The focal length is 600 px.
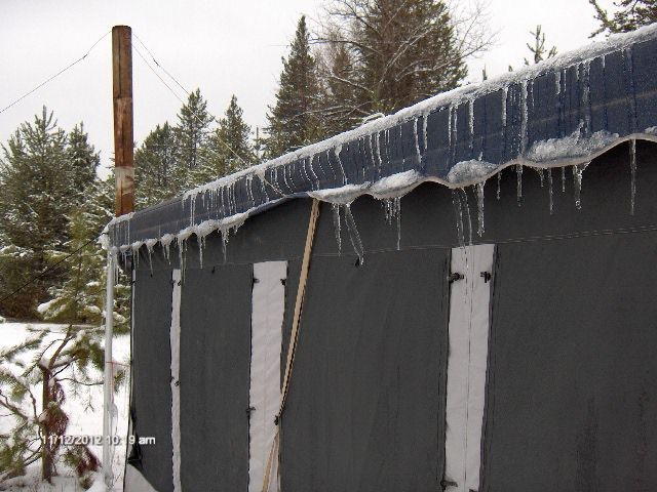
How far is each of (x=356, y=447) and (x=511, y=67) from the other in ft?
39.9

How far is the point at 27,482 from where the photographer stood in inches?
249

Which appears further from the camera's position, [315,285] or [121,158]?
[121,158]

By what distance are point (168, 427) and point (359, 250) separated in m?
2.97

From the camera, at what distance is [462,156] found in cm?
198

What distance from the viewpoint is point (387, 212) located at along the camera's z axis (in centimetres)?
249

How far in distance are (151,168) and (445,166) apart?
33.9m

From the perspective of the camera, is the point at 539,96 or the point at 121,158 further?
the point at 121,158

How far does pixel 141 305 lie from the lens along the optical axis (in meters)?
5.76

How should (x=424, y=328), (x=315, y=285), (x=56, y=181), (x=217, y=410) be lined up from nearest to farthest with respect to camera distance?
(x=424, y=328)
(x=315, y=285)
(x=217, y=410)
(x=56, y=181)

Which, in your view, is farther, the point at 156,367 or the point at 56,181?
the point at 56,181

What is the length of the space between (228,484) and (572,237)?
9.31ft

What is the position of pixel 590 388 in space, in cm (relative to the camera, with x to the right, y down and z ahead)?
(75, 41, 171)

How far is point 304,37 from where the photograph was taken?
70.5ft

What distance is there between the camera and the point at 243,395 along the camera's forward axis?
363cm

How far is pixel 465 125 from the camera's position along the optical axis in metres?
1.99

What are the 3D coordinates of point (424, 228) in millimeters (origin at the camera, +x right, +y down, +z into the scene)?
(381, -71, 2383)

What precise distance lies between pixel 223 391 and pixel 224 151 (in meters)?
13.1

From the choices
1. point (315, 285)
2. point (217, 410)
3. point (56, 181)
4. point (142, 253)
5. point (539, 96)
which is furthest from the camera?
point (56, 181)

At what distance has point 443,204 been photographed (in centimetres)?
229

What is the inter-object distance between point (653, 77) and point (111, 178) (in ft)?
73.6

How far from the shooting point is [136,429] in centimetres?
569

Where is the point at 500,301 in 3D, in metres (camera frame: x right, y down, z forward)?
(0.58, 0.19, 2.02)
